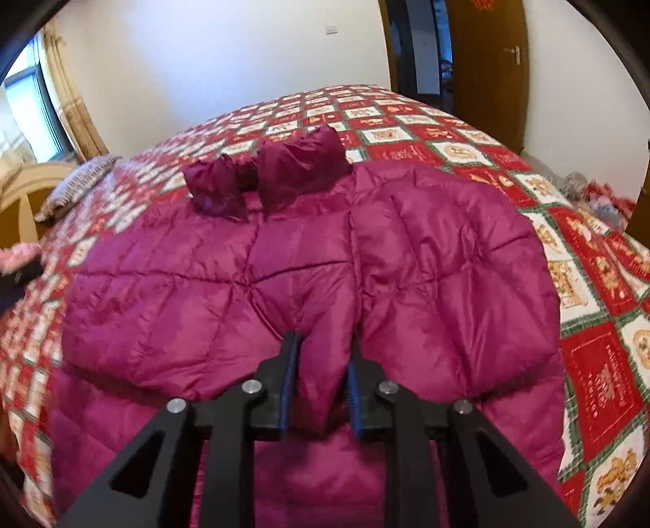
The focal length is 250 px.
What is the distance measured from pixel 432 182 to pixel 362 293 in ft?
0.472

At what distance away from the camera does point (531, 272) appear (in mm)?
104

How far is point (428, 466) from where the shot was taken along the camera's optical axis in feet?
0.138

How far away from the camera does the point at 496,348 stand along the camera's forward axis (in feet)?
0.317

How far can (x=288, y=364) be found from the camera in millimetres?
91

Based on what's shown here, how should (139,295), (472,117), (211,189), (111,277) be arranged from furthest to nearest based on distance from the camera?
(472,117) > (211,189) > (111,277) > (139,295)

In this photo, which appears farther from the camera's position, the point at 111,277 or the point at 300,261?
the point at 111,277

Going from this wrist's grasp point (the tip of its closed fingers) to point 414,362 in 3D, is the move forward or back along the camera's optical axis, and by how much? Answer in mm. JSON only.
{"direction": "back", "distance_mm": 22}

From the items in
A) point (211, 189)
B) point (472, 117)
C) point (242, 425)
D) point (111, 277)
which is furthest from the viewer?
point (472, 117)

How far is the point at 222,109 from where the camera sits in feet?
5.401

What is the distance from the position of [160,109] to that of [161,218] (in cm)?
217.7

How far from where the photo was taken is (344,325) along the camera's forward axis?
11.0cm

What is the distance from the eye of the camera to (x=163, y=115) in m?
1.527

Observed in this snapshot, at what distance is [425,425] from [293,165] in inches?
9.22

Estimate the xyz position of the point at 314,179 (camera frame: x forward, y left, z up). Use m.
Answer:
(0.244, 0.003, 0.101)

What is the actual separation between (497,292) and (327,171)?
0.658 ft

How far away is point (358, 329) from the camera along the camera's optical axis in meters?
0.118

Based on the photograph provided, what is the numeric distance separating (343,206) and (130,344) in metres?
0.205

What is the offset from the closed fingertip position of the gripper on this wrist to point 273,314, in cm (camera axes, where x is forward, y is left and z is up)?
(0.1, 2.5, 1.7)

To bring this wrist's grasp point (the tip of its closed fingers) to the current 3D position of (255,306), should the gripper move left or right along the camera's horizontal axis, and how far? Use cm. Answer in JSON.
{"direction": "left", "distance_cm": 3.6}

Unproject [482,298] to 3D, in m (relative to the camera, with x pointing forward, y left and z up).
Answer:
(0.117, -0.092, -0.012)

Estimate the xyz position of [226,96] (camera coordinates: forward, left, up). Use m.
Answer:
(1.571, 0.758, 1.503)

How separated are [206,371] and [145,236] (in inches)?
8.23

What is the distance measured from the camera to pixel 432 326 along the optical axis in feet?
0.388

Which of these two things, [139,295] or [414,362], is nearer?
[414,362]

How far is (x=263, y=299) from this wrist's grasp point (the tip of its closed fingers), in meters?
0.040

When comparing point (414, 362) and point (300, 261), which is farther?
point (300, 261)
